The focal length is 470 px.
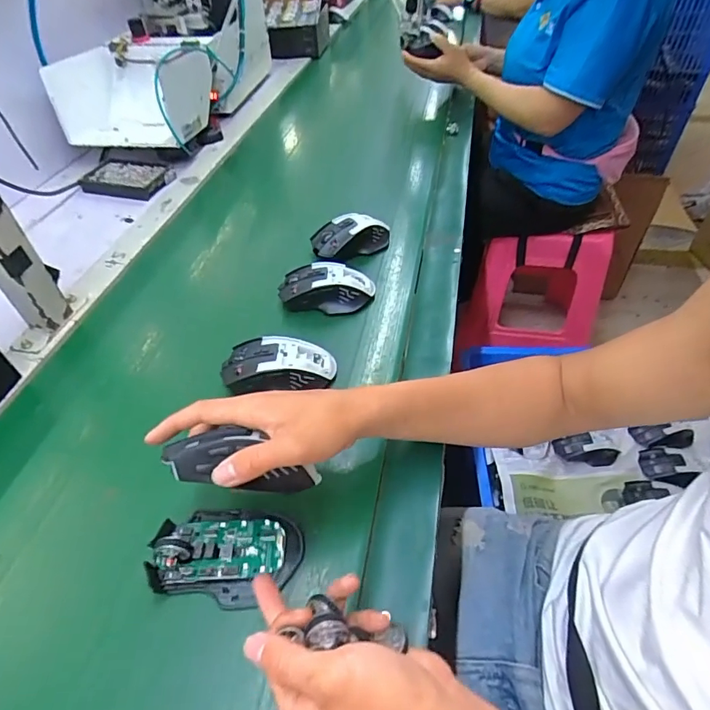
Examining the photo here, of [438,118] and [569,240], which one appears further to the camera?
[569,240]

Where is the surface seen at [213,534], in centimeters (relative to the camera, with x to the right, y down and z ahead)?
(-11.4, 14.5, 38.0)

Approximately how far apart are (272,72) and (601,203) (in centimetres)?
88.4

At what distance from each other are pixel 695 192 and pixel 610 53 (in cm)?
143.5

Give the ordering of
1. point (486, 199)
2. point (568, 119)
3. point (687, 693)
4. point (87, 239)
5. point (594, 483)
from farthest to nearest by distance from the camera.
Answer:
point (486, 199) → point (568, 119) → point (594, 483) → point (87, 239) → point (687, 693)

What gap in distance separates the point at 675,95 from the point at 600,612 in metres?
2.053

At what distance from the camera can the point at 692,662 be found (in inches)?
12.83

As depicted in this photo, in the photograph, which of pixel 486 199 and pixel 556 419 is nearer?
pixel 556 419

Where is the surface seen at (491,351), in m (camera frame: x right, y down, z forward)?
(0.278, -0.008, 0.958)

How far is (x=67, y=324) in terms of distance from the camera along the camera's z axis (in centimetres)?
56.9

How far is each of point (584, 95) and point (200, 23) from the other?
74.7cm

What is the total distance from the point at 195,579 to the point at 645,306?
1.743m

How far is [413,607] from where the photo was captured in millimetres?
342

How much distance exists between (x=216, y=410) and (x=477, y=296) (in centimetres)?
102.4

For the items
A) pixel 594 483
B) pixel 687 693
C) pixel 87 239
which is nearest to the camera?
pixel 687 693

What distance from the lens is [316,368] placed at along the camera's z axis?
1.578 feet

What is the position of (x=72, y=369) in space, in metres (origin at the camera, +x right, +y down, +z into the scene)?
(-0.356, 0.018, 0.591)

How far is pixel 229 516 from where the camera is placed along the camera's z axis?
0.394 meters

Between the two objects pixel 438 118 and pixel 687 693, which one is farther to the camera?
pixel 438 118

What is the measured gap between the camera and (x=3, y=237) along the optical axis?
1.579 feet

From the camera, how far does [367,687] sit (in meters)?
0.244

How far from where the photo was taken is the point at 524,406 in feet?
1.312

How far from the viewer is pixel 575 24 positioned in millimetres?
797
